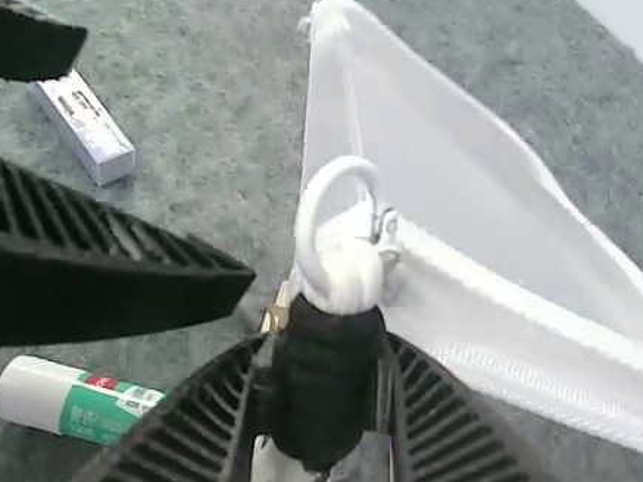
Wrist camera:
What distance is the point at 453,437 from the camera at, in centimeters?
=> Somewhere near 9.7 cm.
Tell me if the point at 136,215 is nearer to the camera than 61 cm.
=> Yes
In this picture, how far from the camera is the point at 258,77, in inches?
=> Looks like 12.8 in.
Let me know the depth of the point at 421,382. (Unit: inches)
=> Close to 4.3 in.
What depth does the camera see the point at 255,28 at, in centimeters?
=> Its depth is about 34.2 cm.
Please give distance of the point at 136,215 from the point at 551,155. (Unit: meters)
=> Roughly 0.215 m in a straight line.
